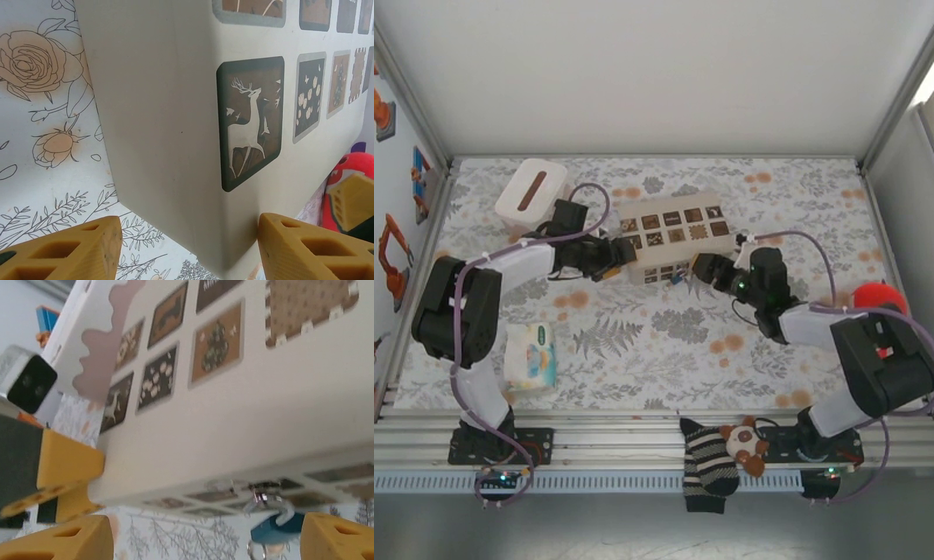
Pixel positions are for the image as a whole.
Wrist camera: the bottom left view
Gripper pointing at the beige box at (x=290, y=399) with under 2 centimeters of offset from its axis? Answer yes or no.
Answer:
No
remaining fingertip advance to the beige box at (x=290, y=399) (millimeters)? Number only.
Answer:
38
